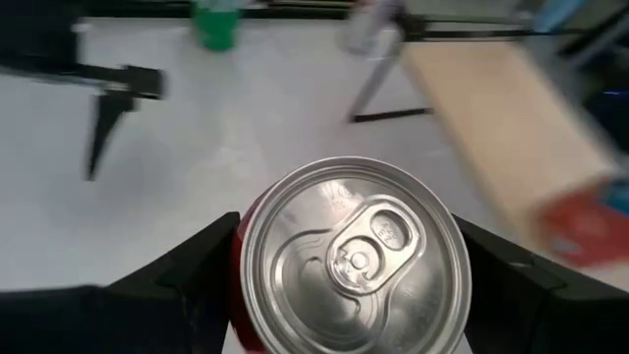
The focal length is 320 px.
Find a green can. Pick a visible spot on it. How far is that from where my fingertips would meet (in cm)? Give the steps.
Where the fingertips would meet: pixel (344, 231), depth ≈ 10.9 cm
Green can: pixel (210, 24), depth ≈ 43.9 cm
Forward = object depth − fingertip depth = 43.9 − 10.9 = 33.0 cm
Right of the fingertips ≈ -15.3 cm
Down from the fingertips ≈ -23.0 cm
Straight-line distance = √(forward² + right² + down²) = √(33.0² + (-15.3)² + (-23.0)²) = 43.0 cm
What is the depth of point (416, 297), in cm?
7.6
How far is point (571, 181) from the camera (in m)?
0.32
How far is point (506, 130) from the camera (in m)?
0.34
